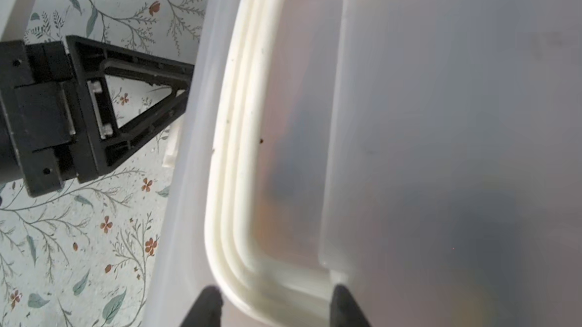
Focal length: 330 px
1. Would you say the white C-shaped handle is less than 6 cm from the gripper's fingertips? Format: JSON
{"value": true}
